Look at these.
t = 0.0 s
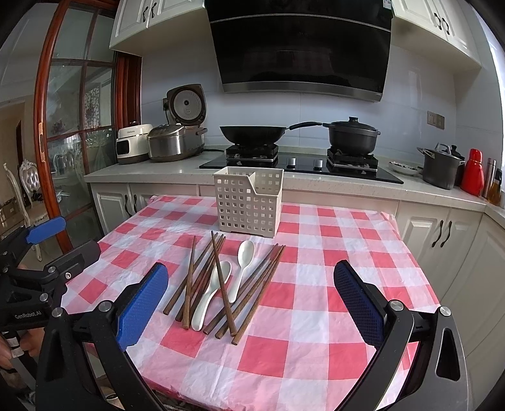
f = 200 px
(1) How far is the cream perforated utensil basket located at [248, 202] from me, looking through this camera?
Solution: ~44.0 centimeters
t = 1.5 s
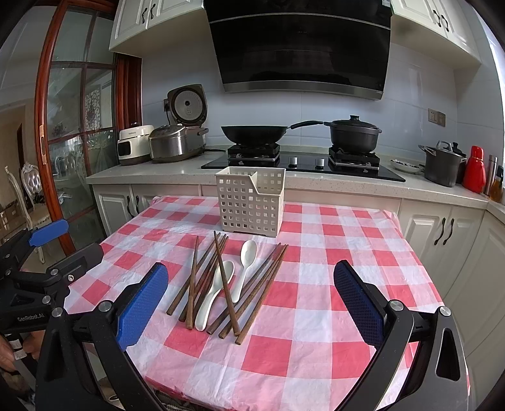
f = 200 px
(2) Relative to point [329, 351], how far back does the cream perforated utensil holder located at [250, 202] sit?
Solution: ~24.8 centimeters
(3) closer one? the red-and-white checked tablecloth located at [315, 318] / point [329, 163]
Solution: The red-and-white checked tablecloth located at [315, 318]
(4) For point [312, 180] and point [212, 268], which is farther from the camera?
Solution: Point [312, 180]
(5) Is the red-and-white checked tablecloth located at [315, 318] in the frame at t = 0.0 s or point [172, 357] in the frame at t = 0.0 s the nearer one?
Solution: Point [172, 357] in the frame at t = 0.0 s
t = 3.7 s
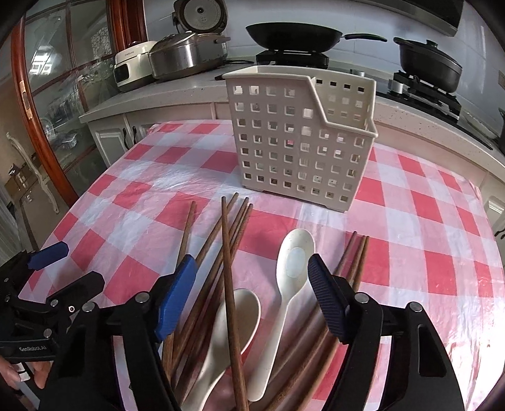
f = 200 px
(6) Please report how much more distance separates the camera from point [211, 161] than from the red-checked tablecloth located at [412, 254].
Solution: ~15.1 centimeters
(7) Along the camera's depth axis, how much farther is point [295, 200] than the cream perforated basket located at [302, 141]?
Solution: ~6.0 centimeters
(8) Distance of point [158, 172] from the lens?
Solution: ~31.6 centimeters
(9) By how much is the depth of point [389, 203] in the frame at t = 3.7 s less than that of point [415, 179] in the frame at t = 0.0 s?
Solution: 44.3 centimeters
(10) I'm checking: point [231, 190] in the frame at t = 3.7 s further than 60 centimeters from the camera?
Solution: Nope
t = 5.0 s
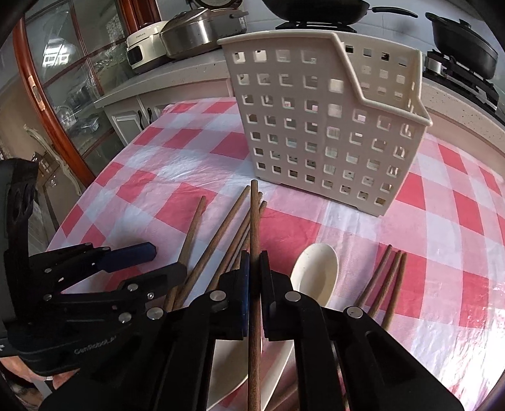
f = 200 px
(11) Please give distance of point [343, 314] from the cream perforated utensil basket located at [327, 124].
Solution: ~11.7 centimeters
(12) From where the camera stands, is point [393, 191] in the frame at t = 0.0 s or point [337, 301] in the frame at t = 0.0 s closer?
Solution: Point [337, 301] in the frame at t = 0.0 s
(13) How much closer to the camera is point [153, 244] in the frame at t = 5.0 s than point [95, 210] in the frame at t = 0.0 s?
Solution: 92.2 centimeters
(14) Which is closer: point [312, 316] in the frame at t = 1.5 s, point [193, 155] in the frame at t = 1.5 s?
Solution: Point [312, 316] in the frame at t = 1.5 s
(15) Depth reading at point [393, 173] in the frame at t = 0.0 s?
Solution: ~74.2 centimeters
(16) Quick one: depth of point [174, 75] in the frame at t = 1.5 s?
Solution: ~109.5 centimeters
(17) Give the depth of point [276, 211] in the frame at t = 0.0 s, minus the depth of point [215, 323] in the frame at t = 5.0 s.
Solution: 37.0 centimeters
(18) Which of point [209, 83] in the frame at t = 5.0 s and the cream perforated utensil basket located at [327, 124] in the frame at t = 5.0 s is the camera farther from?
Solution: Point [209, 83] in the frame at t = 5.0 s
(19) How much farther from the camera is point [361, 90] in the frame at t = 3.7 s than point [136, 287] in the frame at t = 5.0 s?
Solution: 8.0 centimeters
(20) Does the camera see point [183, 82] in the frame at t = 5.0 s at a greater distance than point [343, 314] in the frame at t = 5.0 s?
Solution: Yep
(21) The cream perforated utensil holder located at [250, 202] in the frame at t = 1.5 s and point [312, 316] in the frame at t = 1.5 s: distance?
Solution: ~27.1 centimeters
